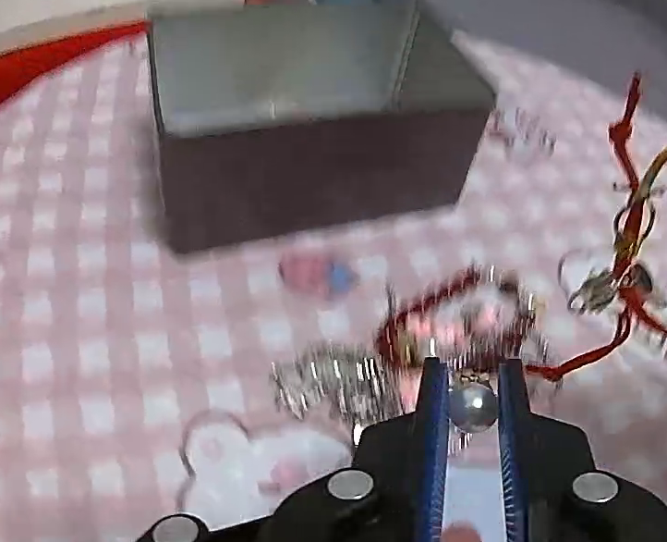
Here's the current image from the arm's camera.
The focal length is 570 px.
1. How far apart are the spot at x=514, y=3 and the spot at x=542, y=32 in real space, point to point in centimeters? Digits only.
10.7
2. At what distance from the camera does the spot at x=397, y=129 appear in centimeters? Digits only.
22.1
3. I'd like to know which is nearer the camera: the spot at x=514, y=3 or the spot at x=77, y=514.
spot at x=77, y=514
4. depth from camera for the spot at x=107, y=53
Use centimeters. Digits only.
32.7
